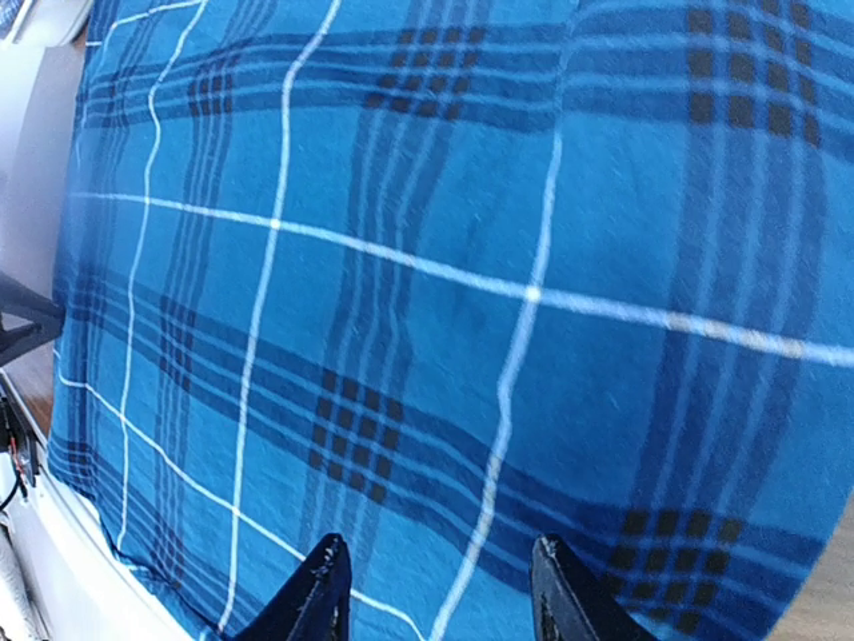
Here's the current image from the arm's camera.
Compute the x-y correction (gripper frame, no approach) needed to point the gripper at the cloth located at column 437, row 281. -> left 0.1 cm / up 4.6 cm
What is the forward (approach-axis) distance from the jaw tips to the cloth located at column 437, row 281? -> approximately 5.5 cm
